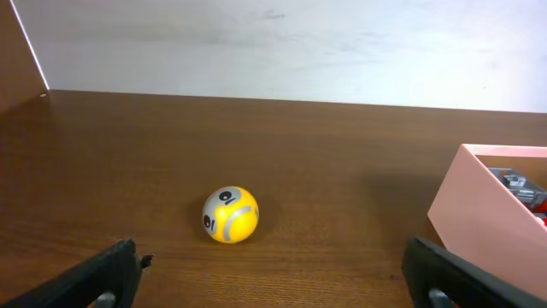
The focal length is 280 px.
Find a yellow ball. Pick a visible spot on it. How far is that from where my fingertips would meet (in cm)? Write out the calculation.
Where the fingertips would meet: pixel (272, 253), depth ≈ 9.5 cm
Yellow ball: pixel (231, 209), depth ≈ 27.4 cm
Ahead = object depth - fingertip depth = 27.4 - 9.5 = 17.9 cm
Right of the fingertips ≈ -4.2 cm
Down from the fingertips ≈ 2.0 cm
Straight-line distance = √(ahead² + right² + down²) = √(17.9² + (-4.2)² + 2.0²) = 18.5 cm
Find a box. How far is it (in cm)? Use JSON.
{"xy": [489, 229], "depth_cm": 23.8}
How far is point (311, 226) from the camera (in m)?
0.321
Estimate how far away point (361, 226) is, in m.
0.323
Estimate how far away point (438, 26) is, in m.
0.523
